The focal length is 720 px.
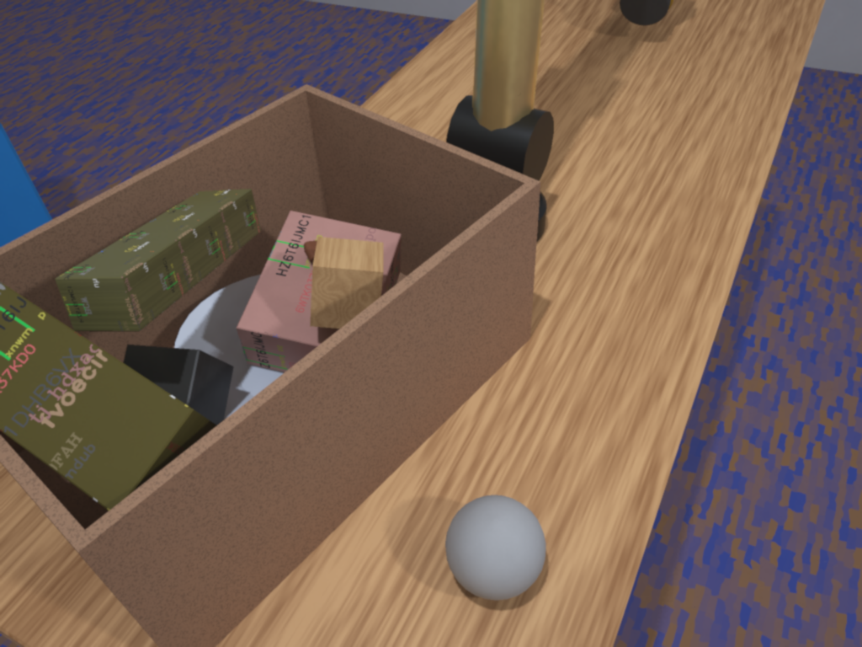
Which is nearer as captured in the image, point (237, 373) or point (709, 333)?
point (237, 373)

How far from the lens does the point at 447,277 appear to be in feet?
1.614

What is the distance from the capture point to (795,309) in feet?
6.452

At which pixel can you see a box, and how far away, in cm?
(157,262), 45.2 cm

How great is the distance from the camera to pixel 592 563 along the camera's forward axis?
50.2cm

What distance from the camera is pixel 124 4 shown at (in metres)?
3.761

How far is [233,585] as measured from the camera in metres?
0.460

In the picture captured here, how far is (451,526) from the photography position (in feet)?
1.556

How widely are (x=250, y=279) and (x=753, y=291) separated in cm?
173.1

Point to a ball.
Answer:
(495, 547)

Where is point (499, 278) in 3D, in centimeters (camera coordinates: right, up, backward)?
(5.3, 3.5, -55.3)

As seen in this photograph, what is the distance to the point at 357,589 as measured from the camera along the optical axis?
498 mm

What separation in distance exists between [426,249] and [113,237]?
0.267 meters

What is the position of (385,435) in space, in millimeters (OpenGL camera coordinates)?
(-34, -82, -525)

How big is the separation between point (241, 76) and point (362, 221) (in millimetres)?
2698

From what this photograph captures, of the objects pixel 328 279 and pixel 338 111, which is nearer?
pixel 328 279

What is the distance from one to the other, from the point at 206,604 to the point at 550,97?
0.760 m

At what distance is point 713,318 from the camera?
25.97 inches

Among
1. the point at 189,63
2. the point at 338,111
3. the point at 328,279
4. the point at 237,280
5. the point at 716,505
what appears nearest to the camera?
the point at 328,279
